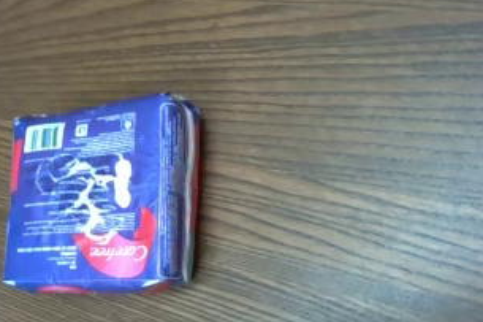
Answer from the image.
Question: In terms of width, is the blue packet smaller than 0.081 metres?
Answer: No.

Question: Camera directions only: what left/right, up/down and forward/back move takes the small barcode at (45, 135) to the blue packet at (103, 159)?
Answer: Right by 0.045 metres, down by 0.017 metres, back by 0.023 metres.

